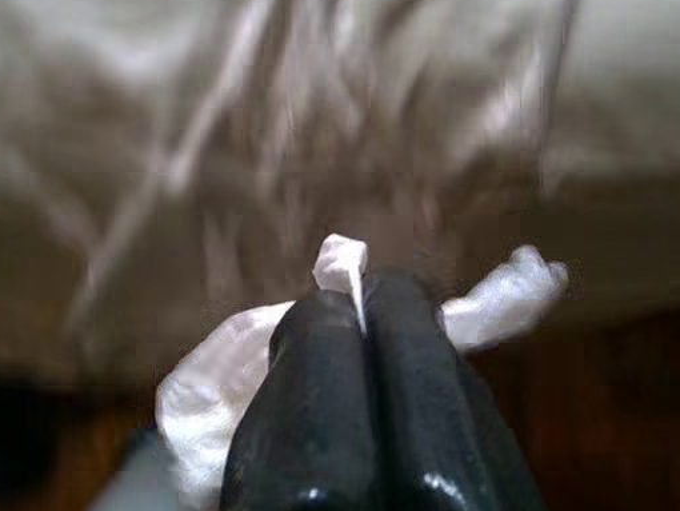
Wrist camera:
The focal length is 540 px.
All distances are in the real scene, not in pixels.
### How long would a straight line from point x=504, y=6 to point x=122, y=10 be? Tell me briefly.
About 17.6 cm, straight-line.

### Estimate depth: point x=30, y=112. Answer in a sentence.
It's about 24.2 cm away.

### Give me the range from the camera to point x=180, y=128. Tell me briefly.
Depth: 25.2 cm.

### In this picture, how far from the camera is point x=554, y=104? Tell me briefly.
About 27.8 cm from the camera.

